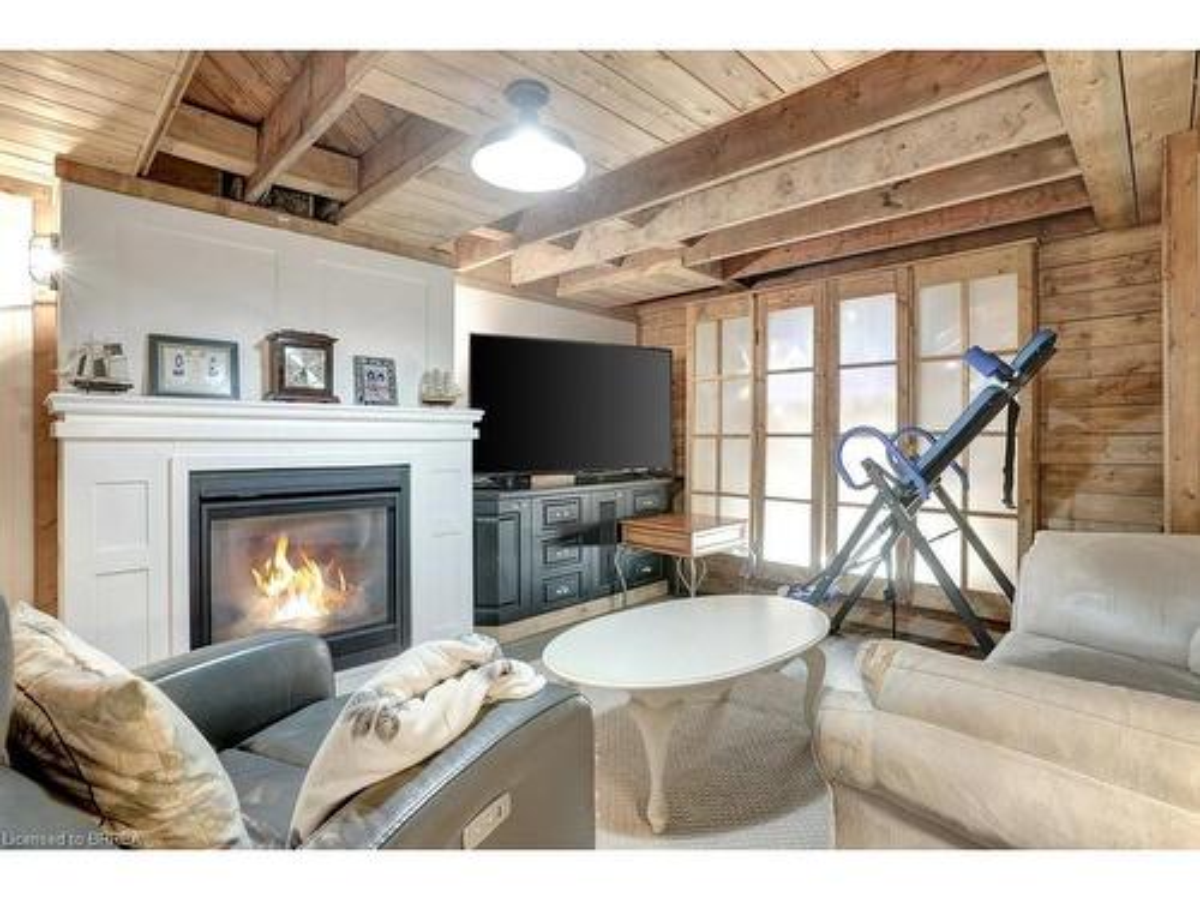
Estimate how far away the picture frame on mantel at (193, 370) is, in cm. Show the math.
Edge pixels: (147, 364), (240, 369)
True span ≈ 36.0 cm
Span in the image = √((240 − 147)² + (369 − 364)²) = 93 px
Focal length ≈ 600 px
Distance from the camera = focal length × true span ÷ span in the image = 600 × 36.0 ÷ 93 = 232.3 cm
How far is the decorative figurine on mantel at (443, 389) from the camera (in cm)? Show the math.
Edge pixels: (419, 390), (462, 391)
True span ≈ 21.5 cm
Span in the image = √((462 − 419)² + (391 − 390)²) = 43 px
Distance from the camera = focal length × true span ÷ span in the image = 600 × 21.5 ÷ 43 = 300.0 cm
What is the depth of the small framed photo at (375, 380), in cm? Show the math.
Edge pixels: (375, 356), (375, 405)
True span ≈ 23.2 cm
Span in the image = 405 − 356 = 49 px
Distance from the camera = focal length × true span ÷ span in the image = 600 × 23.2 ÷ 49 = 284.1 cm
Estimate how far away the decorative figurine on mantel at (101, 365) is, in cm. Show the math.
Edge pixels: (60, 370), (130, 370)
True span ≈ 24.0 cm
Span in the image = 130 − 60 = 70 px
Distance from the camera = focal length × true span ÷ span in the image = 600 × 24.0 ÷ 70 = 205.7 cm
